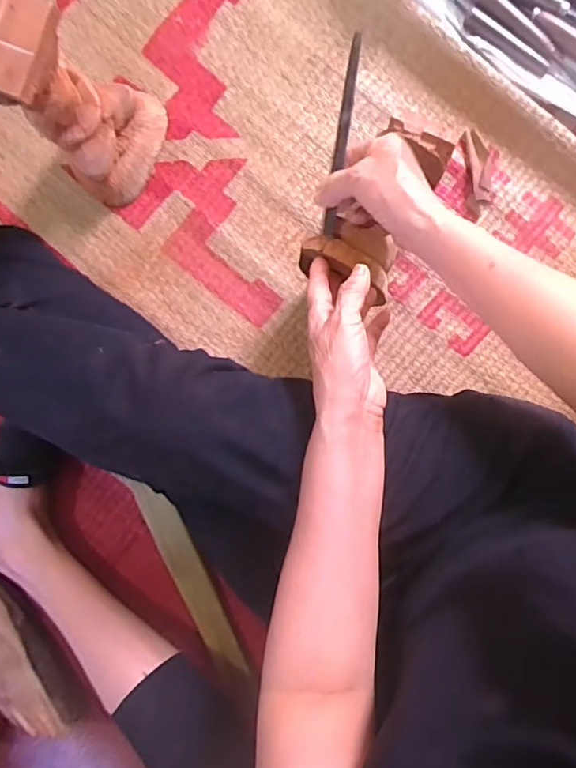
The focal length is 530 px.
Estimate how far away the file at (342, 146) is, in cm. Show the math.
Edges: (356, 32), (328, 236)
Actual span: about 17.7 cm
Apparent span = sqrt((356 - 328)^2 + (236 - 32)^2) = 206 px
Depth = focal length * actual span / apparent span = 530 * 17.7 / 206 = 45.5 cm
